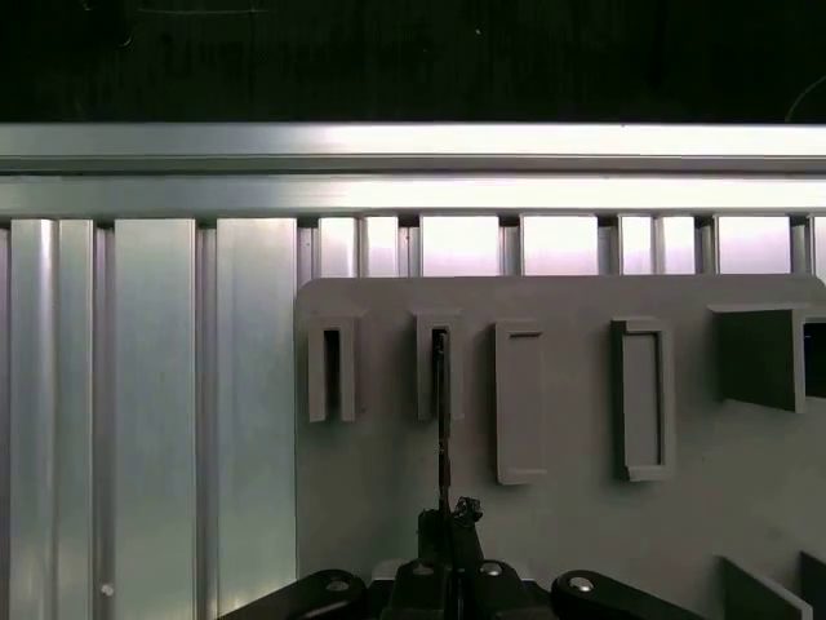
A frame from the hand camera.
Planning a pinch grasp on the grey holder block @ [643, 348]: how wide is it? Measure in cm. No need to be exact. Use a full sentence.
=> The estimated width of the grey holder block @ [643, 348] is 2cm.
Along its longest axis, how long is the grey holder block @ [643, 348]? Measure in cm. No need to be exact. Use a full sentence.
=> The overall length of the grey holder block @ [643, 348] works out to 6cm.
